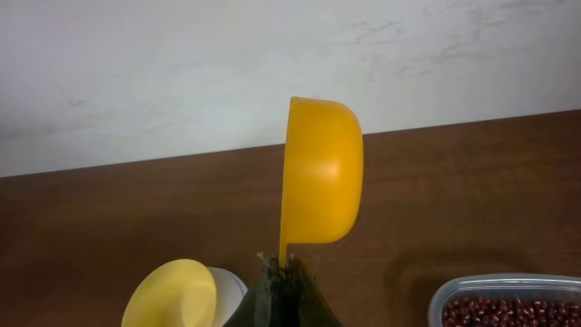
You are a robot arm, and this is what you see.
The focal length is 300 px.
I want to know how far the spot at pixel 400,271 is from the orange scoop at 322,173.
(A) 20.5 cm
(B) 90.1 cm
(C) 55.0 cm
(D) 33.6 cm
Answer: D
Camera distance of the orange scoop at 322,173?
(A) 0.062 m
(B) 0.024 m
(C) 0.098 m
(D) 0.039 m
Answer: C
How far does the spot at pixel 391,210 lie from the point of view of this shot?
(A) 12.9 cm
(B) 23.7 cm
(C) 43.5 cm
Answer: C
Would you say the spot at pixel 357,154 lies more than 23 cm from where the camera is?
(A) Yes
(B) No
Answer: B
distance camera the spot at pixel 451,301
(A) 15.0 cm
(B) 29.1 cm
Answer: B
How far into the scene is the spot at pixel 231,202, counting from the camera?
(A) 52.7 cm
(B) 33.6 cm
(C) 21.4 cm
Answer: A
